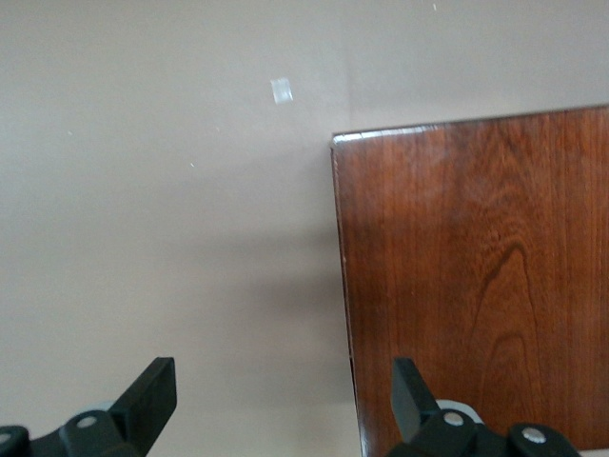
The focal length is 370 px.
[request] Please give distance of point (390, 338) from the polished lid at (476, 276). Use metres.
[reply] About 0.099 metres apart.
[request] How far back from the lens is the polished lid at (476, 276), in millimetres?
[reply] Its depth is about 340 millimetres.
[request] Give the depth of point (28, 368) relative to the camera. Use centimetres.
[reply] Roughly 61.2 centimetres.
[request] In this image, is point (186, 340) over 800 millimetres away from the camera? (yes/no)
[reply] no
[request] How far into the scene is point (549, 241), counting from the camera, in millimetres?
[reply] Somewhere near 332 millimetres.
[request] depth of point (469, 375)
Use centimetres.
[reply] Roughly 36.2 centimetres from the viewpoint.
